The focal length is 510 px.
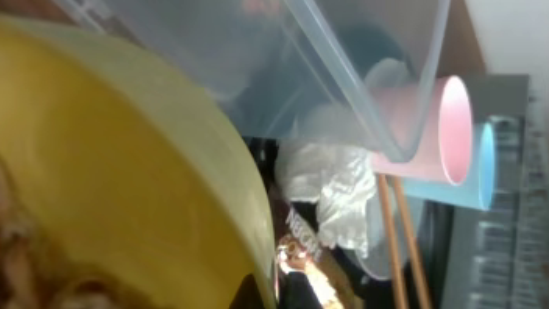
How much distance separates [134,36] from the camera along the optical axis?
0.219 metres

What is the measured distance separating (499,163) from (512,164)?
0.045ft

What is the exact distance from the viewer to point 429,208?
1.755 feet

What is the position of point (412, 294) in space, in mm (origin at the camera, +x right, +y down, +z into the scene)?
(128, 128, 476)

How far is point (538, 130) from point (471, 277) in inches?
12.07

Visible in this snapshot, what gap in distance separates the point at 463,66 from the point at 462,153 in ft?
1.382

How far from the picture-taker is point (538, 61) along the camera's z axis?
33.06 inches

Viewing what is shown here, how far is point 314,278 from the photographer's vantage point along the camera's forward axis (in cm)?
32.8

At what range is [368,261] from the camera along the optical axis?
417 mm

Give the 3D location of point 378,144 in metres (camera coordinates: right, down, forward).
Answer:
(0.042, -0.004, 0.206)

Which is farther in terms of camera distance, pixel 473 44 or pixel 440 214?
pixel 473 44

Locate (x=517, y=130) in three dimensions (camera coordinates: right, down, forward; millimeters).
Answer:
(289, -29, 599)

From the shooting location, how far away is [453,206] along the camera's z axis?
58.6 centimetres

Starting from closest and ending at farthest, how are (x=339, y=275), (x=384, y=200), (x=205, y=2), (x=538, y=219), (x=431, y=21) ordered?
(x=205, y=2) < (x=431, y=21) < (x=339, y=275) < (x=384, y=200) < (x=538, y=219)

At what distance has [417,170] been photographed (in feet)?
1.138

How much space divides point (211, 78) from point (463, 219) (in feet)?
1.398

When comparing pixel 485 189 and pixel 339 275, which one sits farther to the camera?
pixel 485 189

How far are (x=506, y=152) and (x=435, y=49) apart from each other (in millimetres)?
390

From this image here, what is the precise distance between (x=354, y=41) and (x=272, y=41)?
118 millimetres

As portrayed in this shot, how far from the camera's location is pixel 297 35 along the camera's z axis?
16.3cm

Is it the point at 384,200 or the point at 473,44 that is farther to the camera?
the point at 473,44

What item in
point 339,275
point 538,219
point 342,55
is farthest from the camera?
point 538,219

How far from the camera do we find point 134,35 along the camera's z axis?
21.9 cm
